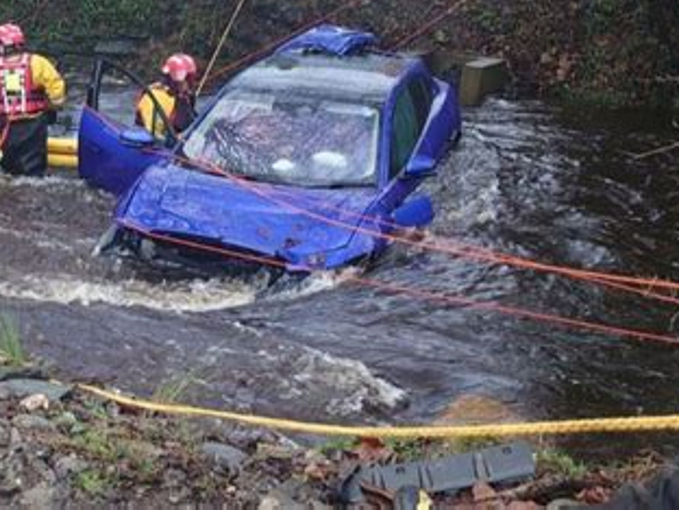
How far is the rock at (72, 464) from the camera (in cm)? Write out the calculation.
Opposite edges: (54, 470), (87, 463)
Real span ≈ 13.2 cm
Span in pixels = √((87 - 54)² + (470 - 463)²) = 34 px
Focal length ≈ 1060 px
Distance from the camera = focal length × real span / span in pixels = 1060 × 13.2 / 34 = 411.5 cm
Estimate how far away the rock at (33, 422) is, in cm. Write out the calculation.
Opposite edges: (12, 421), (54, 424)
Real span ≈ 17.6 cm
Span in pixels = √((54 - 12)² + (424 - 421)²) = 42 px
Distance from the camera = focal length × real span / span in pixels = 1060 × 17.6 / 42 = 444.2 cm
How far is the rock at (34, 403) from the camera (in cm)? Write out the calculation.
Opposite edges: (18, 404), (50, 401)
Real span ≈ 14.2 cm
Span in pixels = √((50 - 18)² + (404 - 401)²) = 32 px
Distance from the camera = focal length × real span / span in pixels = 1060 × 14.2 / 32 = 470.4 cm
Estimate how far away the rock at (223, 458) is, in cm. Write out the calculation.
Opposite edges: (199, 447), (244, 463)
Real span ≈ 20.9 cm
Span in pixels = √((244 - 199)² + (463 - 447)²) = 48 px
Distance from the camera = focal length × real span / span in pixels = 1060 × 20.9 / 48 = 461.5 cm
